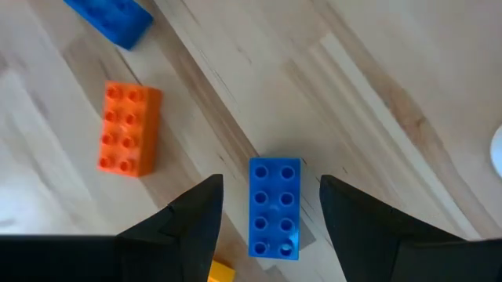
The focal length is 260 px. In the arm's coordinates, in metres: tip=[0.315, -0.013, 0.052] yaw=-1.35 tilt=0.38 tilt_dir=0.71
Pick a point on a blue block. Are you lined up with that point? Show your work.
Blue block: at (274, 205)
Where the gripper would land: (283, 174)
Gap right in the picture ≈ -0.005 m
Gap up in the picture ≈ -0.019 m
Picture right, in the arm's axes = (cos(yaw), sin(yaw)) = (cos(-1.35), sin(-1.35)) = (0.219, -0.976)
Picture up, in the arm's axes = (-sin(yaw), cos(yaw)) = (0.976, 0.219)
Move = gap right · picture right + gap up · picture up = -0.005 · (0.219, -0.976) + (-0.019) · (0.976, 0.219) = (-0.020, 0.001) m
New position = tip + move = (0.315, -0.013) + (-0.020, 0.001) = (0.295, -0.012) m
Length of the move = √((-0.020)² + 0.001²) = 0.02002 m
Lined up (within 0.02 m)? 0.02002 ≥ 0.02, so no
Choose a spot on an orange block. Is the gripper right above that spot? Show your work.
Orange block: at (129, 128)
Where the gripper would land: (283, 174)
Gap right in the picture ≈ -0.102 m
Gap up in the picture ≈ 0.028 m
Picture right, in the arm's axes = (cos(yaw), sin(yaw)) = (cos(-1.35), sin(-1.35)) = (0.219, -0.976)
Picture up, in the arm's axes = (-sin(yaw), cos(yaw)) = (0.976, 0.219)
Move = gap right · picture right + gap up · picture up = -0.102 · (0.219, -0.976) + 0.028 · (0.976, 0.219) = (0.005, 0.106) m
New position = tip + move = (0.315, -0.013) + (0.005, 0.106) = (0.320, 0.093) m
Length of the move = √(0.005² + 0.106²) = 0.106 m
Lined up (within 0.02 m)? 0.106 ≥ 0.02, so no
